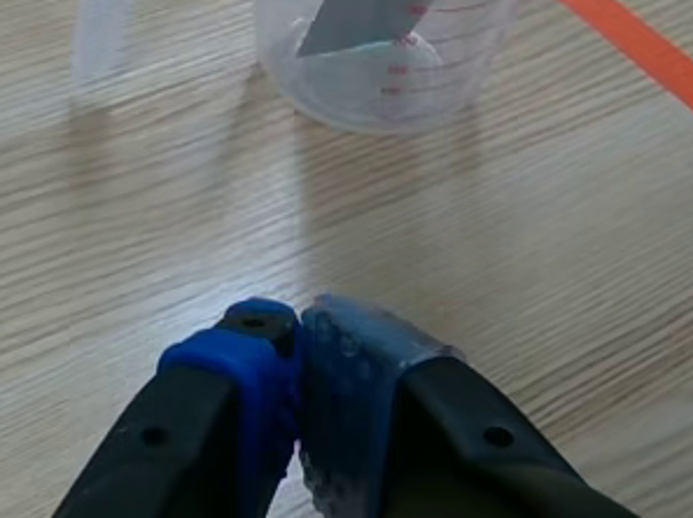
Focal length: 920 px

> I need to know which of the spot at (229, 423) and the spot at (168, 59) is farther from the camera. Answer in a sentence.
It would be the spot at (168, 59).
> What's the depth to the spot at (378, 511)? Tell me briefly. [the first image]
Around 10.0 centimeters.
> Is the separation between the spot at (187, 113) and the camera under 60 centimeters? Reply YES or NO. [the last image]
YES
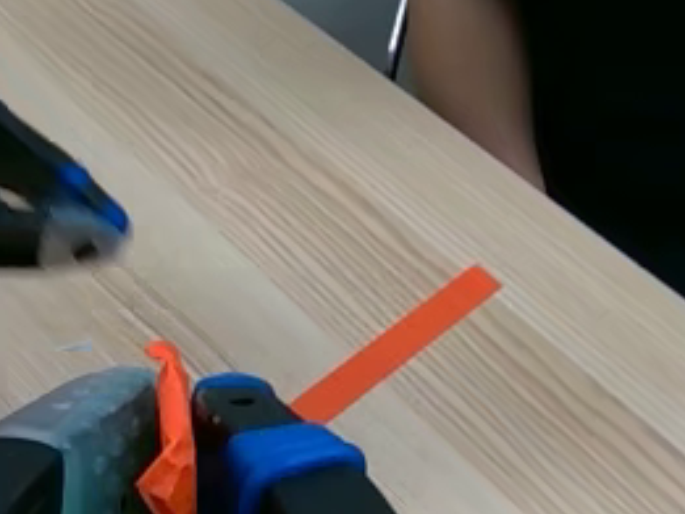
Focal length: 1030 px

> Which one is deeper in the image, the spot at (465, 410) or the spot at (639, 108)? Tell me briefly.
The spot at (639, 108), I'd say.
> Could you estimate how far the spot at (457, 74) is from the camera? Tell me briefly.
Depth: 73.2 centimeters.
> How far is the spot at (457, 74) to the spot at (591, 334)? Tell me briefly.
About 26.5 centimeters apart.
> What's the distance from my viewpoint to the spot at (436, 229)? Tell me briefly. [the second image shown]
Around 56.6 centimeters.
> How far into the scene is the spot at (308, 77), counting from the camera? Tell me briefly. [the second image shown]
Estimated at 63.6 centimeters.
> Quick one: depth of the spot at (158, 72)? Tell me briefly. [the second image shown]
Somewhere near 63.4 centimeters.
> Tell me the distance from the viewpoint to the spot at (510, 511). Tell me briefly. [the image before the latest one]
Roughly 7.8 centimeters from the viewpoint.
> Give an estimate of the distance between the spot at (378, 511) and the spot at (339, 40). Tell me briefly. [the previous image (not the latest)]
roughly 18.5 centimeters
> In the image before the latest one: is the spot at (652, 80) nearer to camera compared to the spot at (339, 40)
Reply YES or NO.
NO
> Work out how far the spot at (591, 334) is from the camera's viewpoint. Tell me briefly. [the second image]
Around 52.8 centimeters.
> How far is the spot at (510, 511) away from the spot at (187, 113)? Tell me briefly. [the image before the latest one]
approx 24.0 centimeters
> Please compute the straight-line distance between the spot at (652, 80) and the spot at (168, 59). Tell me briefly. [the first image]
Around 16.9 centimeters.
